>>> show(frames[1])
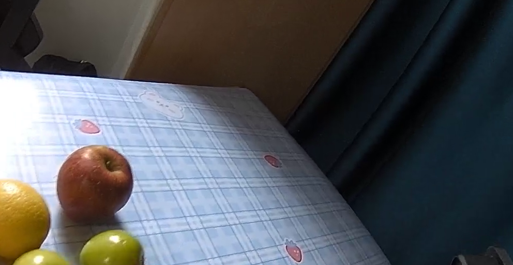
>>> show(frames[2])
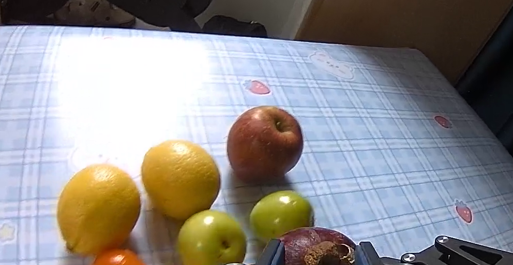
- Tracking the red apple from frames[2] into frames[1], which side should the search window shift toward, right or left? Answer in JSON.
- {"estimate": "left"}
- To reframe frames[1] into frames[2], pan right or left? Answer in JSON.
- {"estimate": "left"}
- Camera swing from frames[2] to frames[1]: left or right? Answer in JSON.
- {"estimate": "right"}
